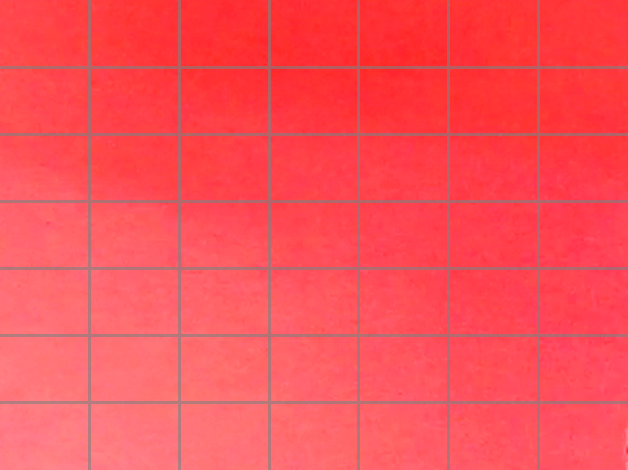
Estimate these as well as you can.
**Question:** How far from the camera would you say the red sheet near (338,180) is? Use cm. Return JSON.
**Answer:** {"estimate_cm": 13.7}

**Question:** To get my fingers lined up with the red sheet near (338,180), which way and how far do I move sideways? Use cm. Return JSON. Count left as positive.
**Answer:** {"left_cm": -1.3}

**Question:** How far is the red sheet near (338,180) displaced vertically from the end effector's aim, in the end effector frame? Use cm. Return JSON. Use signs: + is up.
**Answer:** {"up_cm": 0.7}

